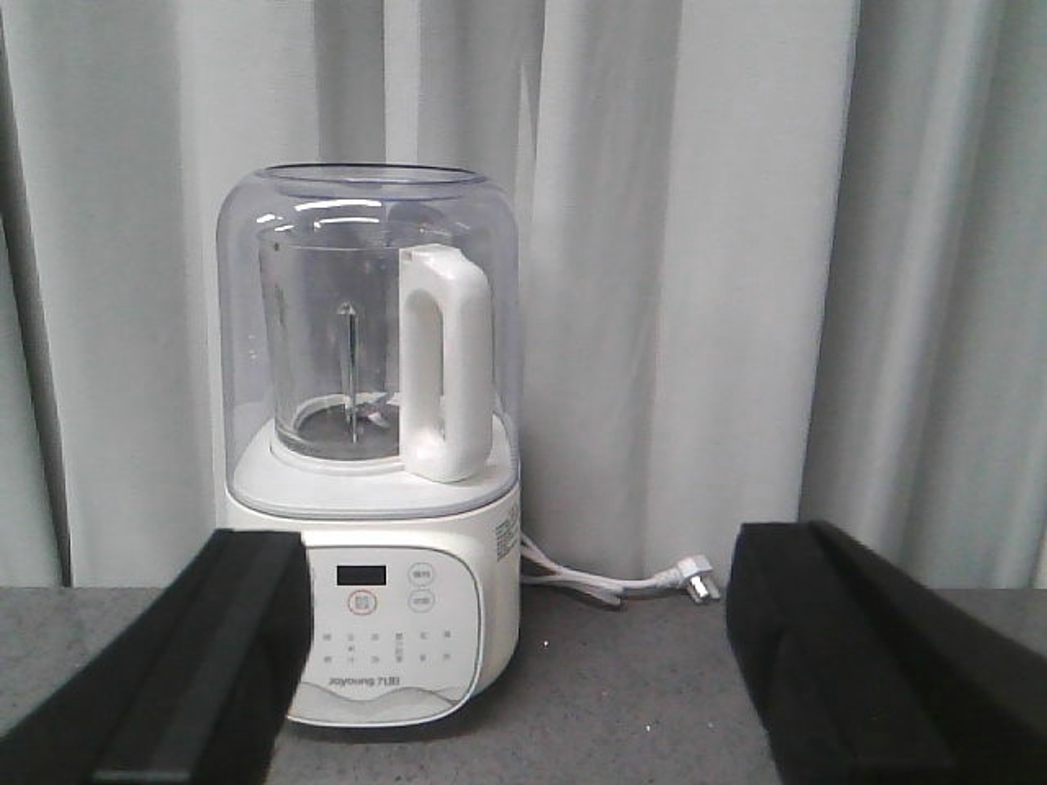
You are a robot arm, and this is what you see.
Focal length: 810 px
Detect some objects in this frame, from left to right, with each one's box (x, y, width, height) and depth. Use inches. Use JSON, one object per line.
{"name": "gray curtain", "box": [0, 0, 1047, 585], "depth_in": 25.7}
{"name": "white blender", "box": [218, 165, 302, 561], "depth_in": 20.9}

